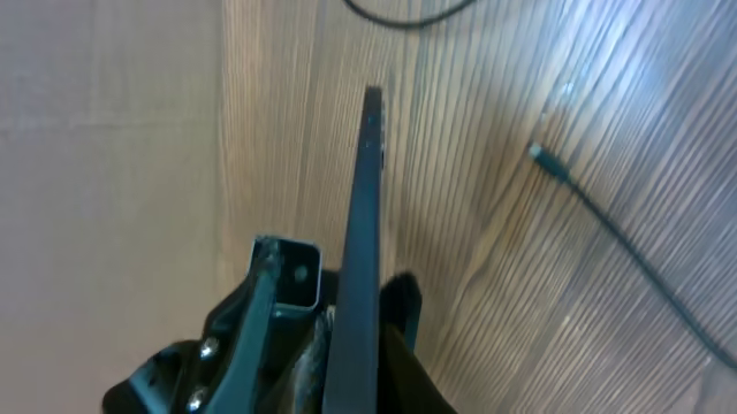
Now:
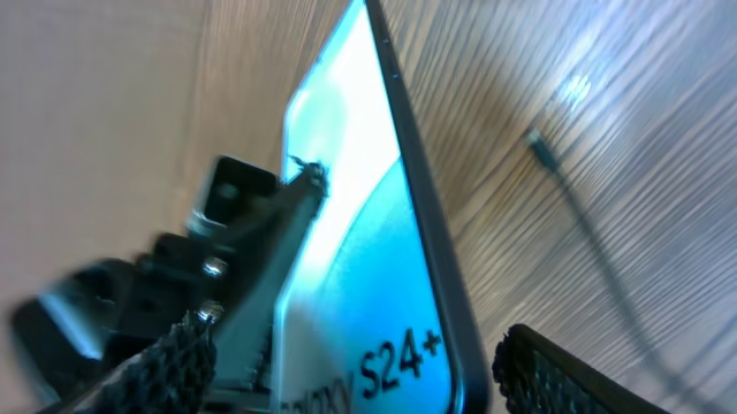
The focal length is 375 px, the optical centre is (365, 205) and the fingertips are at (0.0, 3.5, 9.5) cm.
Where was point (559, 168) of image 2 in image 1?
[569, 174]
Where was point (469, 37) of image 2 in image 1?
[452, 69]
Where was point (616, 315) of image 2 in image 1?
[669, 315]
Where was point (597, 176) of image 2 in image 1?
[609, 175]
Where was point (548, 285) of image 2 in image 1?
[590, 294]
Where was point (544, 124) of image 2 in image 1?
[543, 136]
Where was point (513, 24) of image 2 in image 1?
[489, 50]
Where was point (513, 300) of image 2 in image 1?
[557, 316]
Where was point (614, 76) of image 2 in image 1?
[598, 76]
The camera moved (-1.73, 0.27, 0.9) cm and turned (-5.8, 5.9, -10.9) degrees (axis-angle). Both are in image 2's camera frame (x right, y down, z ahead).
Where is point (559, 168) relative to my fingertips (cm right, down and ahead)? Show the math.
Match in image 1: (569, 174)
Lens distortion: small
Corrected for the turn = (569, 174) rotated by (5.8, -5.9, 10.9) degrees = (529, 172)
Shift in x = 529 - 559 = -30 px
Pixels from centre = 529 - 365 = 164 px
Depth = (focal length * move right - pixels from centre * move ahead) / shift = (375 * (-1.73) - 164 * 0.9) / (-30) = (-648.75 - 147.6) / (-30) = -796.35 / (-30) = 26.5 cm
Right of the camera = (x - centre x) * depth / focal length = (559 - 365) * 26.5 / 375 = 13.7 cm
Down from the camera = (y - centre y) * depth / focal length = (168 - 205) * 26.5 / 375 = -2.6 cm
Offset = (right, down, depth) - fingertips = (13.7, -2.6, 26.5) - (0.0, 3.5, 9.5) = (13.7, -6.1, 17.0) cm
If I closed now, would that point be between the fingertips? no
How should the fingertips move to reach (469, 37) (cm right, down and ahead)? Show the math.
Match in image 1: (452, 69)
Lens distortion: small
Corrected for the turn = (452, 69) rotated by (5.8, -5.9, 10.9) degrees = (443, 44)
Shift in x = 443 - 469 = -26 px
Pixels from centre = 443 - 365 = 78 px
Depth = (focal length * move right - pixels from centre * move ahead) / shift = (375 * (-1.73) - 78 * 0.9) / (-26) = (-648.75 - 70.2) / (-26) = -718.95 / (-26) = 27.7 cm
Right of the camera = (x - centre x) * depth / focal length = (469 - 365) * 27.7 / 375 = 7.7 cm
Down from the camera = (y - centre y) * depth / focal length = (37 - 205) * 27.7 / 375 = -12.4 cm
Offset = (right, down, depth) - fingertips = (7.7, -12.4, 27.7) - (0.0, 3.5, 9.5) = (7.7, -15.9, 18.2) cm
If I closed now, would that point be between the fingertips? no
